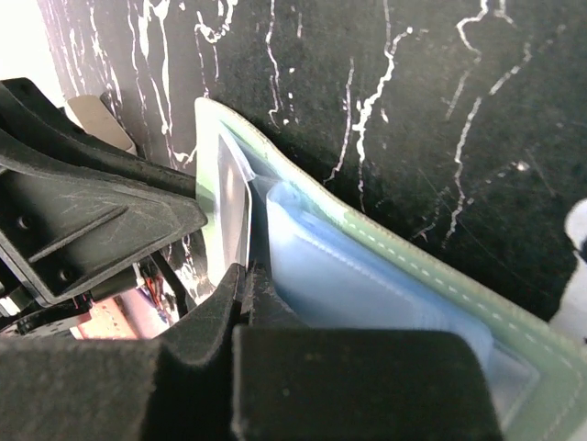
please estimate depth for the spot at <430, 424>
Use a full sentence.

The range from the camera to the spot at <430, 424> is 3.0 cm.

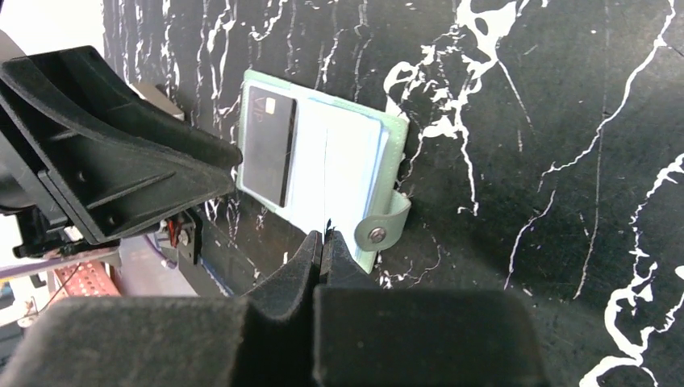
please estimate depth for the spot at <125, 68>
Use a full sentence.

The range from the camera to the spot at <125, 68> is 50.0 cm.

